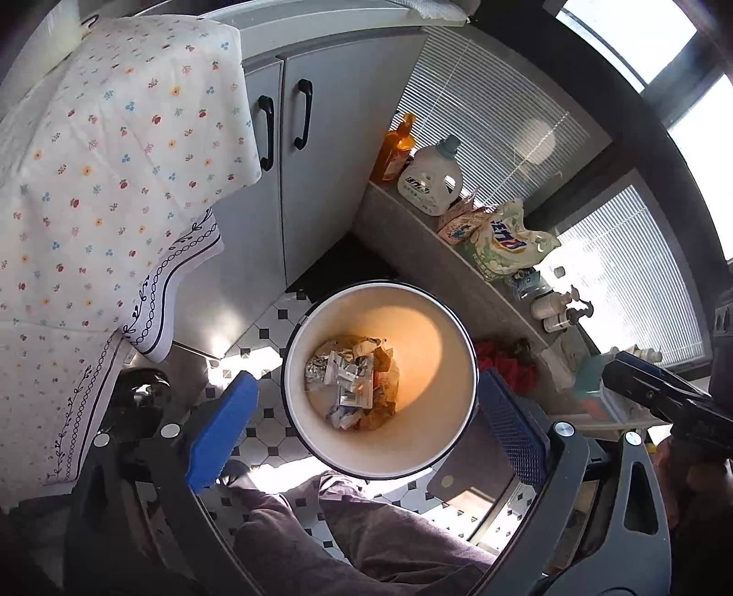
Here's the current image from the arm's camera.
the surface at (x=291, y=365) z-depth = 0.296 m
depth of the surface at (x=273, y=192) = 0.428 m
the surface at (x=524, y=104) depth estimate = 0.453 m
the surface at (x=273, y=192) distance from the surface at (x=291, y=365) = 0.287 m
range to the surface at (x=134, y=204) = 0.169 m
